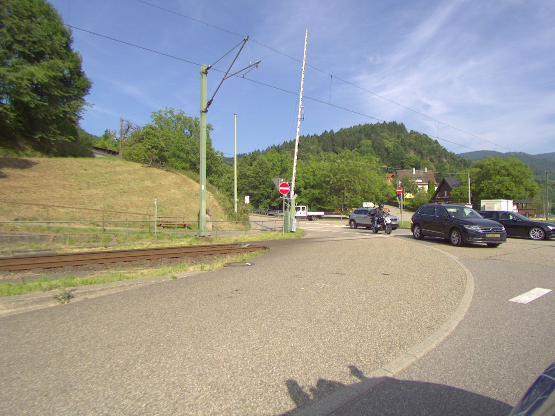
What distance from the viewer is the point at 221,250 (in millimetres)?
11101

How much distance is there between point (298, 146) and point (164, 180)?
15.6 meters

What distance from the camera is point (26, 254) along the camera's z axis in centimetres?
1064

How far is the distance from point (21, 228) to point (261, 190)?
6370 centimetres

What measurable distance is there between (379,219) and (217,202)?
1463 centimetres

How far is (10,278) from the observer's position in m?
6.81

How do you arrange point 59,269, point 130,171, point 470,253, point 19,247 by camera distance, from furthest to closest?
1. point 130,171
2. point 19,247
3. point 470,253
4. point 59,269

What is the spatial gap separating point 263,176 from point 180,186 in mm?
48171

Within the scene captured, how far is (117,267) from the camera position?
845cm

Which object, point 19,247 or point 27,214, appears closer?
point 19,247

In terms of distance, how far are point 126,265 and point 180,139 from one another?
143 feet

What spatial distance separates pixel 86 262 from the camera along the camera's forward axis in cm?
864

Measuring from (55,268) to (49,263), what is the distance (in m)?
0.18

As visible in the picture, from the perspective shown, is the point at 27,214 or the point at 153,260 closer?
the point at 153,260

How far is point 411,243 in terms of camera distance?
13577 millimetres

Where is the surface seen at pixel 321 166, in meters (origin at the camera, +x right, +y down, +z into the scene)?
(7.35, -6.70, 57.16)

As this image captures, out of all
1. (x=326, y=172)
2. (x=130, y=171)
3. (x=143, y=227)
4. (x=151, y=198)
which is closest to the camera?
(x=143, y=227)

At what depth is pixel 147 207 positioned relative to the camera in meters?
22.0

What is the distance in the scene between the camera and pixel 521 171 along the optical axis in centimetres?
6212

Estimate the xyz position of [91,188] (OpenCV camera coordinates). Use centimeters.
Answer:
(-1191, -118, 2201)

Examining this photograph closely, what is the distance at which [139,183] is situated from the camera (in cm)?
2680

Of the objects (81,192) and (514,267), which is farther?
(81,192)

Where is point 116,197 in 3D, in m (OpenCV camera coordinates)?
(-10.25, -0.62, 21.78)
